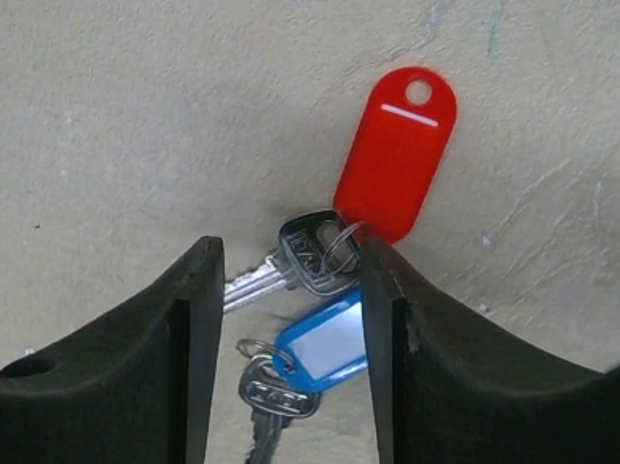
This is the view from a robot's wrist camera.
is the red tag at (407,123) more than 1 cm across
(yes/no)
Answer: yes
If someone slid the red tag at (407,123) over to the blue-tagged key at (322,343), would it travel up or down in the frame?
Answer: down
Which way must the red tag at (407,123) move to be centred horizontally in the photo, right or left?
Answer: left
